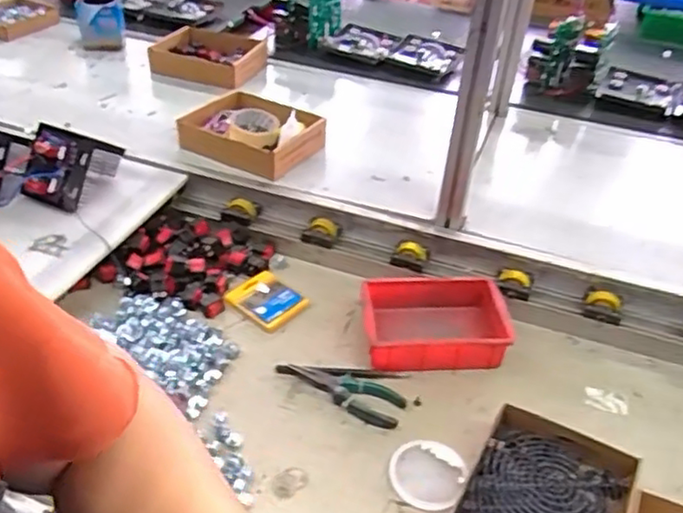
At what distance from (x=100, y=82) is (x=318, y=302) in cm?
75.4

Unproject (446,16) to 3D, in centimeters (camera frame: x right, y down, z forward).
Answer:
(30.7, -70.2, 191.4)

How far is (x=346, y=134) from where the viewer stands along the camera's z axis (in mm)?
1416

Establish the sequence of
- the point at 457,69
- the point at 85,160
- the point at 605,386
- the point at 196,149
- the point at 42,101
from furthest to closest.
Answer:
the point at 457,69
the point at 42,101
the point at 196,149
the point at 85,160
the point at 605,386

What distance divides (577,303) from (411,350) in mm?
271

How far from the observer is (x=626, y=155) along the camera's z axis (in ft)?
4.36

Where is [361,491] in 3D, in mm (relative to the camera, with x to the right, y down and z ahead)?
(22, 266, 742)

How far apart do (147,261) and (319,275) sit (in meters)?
0.26

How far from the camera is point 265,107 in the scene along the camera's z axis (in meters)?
1.22

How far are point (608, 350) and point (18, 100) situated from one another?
121.6cm

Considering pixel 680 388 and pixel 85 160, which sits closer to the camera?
pixel 680 388

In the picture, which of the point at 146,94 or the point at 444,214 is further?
the point at 146,94

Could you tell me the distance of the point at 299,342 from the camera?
931mm

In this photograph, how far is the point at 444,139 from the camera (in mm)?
1277

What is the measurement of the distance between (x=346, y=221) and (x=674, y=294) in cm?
49.5

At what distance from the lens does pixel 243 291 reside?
3.249 feet

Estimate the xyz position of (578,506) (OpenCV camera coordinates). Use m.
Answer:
(0.251, 0.265, 0.695)

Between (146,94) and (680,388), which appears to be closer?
(680,388)

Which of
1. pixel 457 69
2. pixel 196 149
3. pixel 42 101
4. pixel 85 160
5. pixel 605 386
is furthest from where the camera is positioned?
pixel 457 69

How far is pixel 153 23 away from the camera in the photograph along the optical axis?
1651mm

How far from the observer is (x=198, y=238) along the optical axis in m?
1.02

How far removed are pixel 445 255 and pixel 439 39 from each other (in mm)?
728

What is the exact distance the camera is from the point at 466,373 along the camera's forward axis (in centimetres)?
88.6
